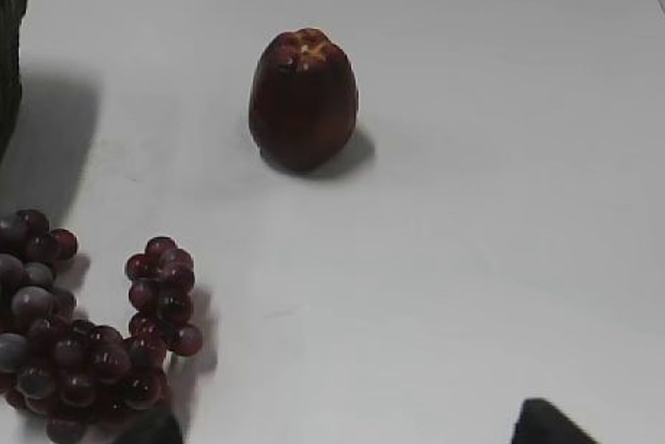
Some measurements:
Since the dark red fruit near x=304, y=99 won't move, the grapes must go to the right in the image to meet it.
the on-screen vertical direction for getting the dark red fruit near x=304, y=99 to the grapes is down
